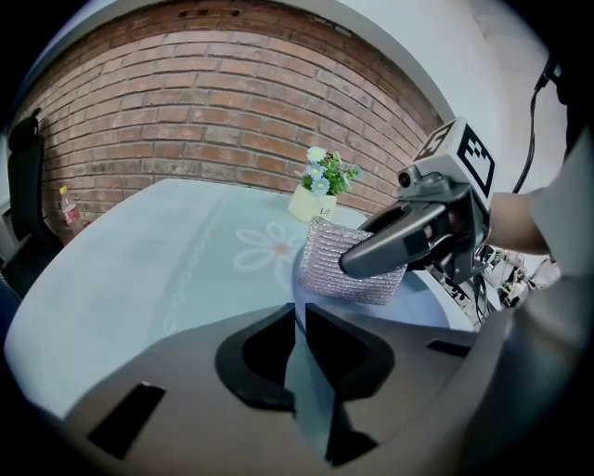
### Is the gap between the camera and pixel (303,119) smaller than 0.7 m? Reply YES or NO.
YES

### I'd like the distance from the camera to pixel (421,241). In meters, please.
0.089 m

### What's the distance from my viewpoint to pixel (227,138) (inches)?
14.2 in

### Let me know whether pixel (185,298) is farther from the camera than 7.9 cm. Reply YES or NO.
YES

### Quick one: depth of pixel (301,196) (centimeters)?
32.5 cm

